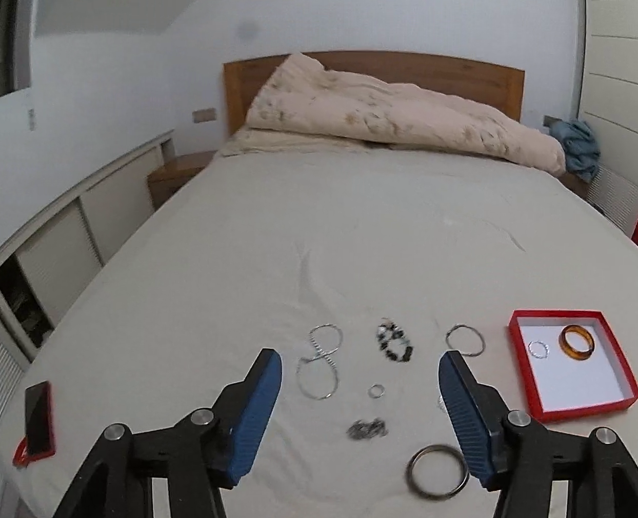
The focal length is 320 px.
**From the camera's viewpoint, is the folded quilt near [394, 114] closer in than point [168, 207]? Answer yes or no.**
no

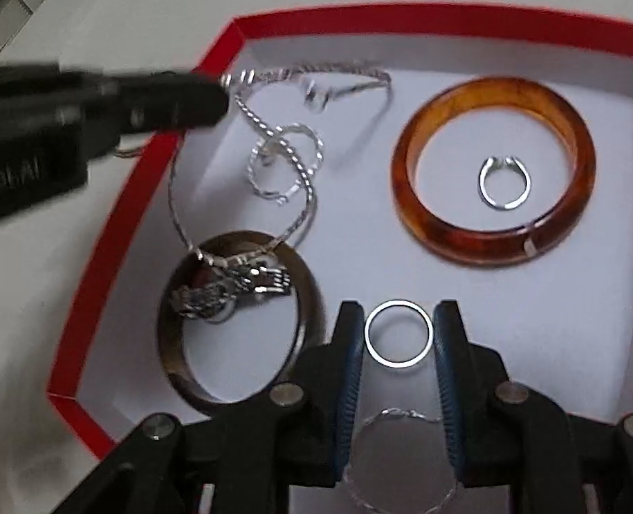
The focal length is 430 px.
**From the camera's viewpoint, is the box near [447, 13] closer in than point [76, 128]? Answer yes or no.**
no

